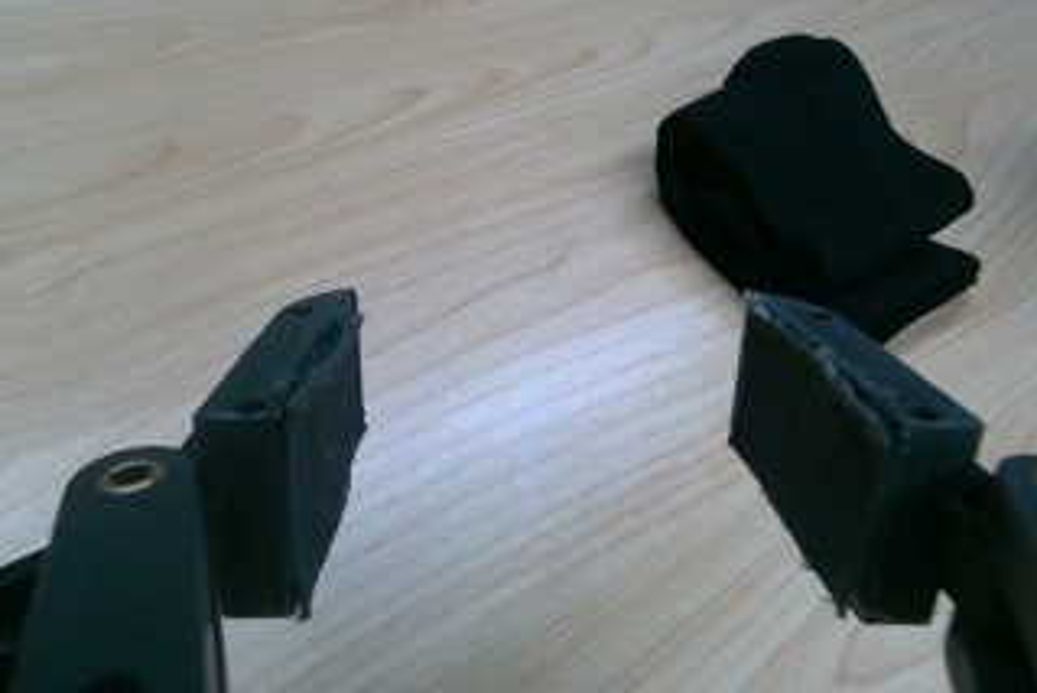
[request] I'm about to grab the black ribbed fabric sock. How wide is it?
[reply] The physical width of the black ribbed fabric sock comes out to 9.3 cm.
